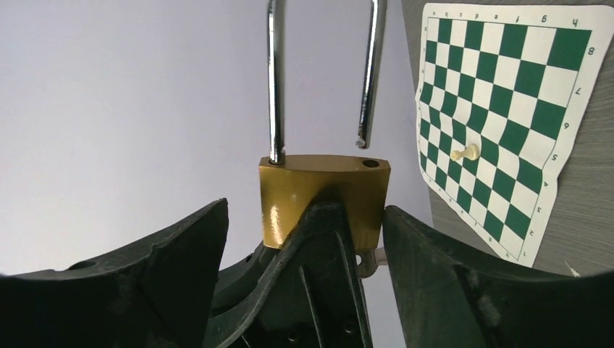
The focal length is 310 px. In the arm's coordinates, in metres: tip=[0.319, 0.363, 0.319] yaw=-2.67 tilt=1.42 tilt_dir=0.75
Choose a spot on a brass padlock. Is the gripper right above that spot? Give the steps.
Brass padlock: at (303, 179)
Going straight down, the gripper lands at: (302, 210)
Error right in the picture ≈ -0.005 m
Error up in the picture ≈ 0.025 m
Picture right, in the arm's axes = (cos(yaw), sin(yaw)) = (cos(-2.67), sin(-2.67)) = (-0.891, -0.454)
Picture up, in the arm's axes = (-sin(yaw), cos(yaw)) = (0.454, -0.891)
Move = error right × picture right + error up × picture up = -0.005 × (-0.891, -0.454) + 0.025 × (0.454, -0.891) = (0.016, -0.020) m
New position = tip + move = (0.319, 0.363) + (0.016, -0.020) = (0.335, 0.343) m
Distance to move = √(0.016² + (-0.020)²) = 0.026 m
Lined up (within 0.02 m)? 0.026 ≥ 0.02, so no
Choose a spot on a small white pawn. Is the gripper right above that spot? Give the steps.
Small white pawn: at (470, 154)
Going straight down, the gripper lands at: (302, 210)
Error right in the picture ≈ -0.136 m (as if seen from straight overhead; perspective puts the point's pixel right of the landing spot)
Error up in the picture ≈ -0.280 m (as if seen from straight overhead; perspective puts the point's pixel above the landing spot)
Picture right, in the arm's axes = (cos(yaw), sin(yaw)) = (cos(-2.67), sin(-2.67)) = (-0.891, -0.454)
Picture up, in the arm's axes = (-sin(yaw), cos(yaw)) = (0.454, -0.891)
Move = error right × picture right + error up × picture up = -0.136 × (-0.891, -0.454) + (-0.280) × (0.454, -0.891) = (-0.006, 0.311) m
New position = tip + move = (0.319, 0.363) + (-0.006, 0.311) = (0.313, 0.674) m
Distance to move = √((-0.006)² + 0.311²) = 0.311 m
Lined up (within 0.02 m)? 0.311 ≥ 0.02, so no
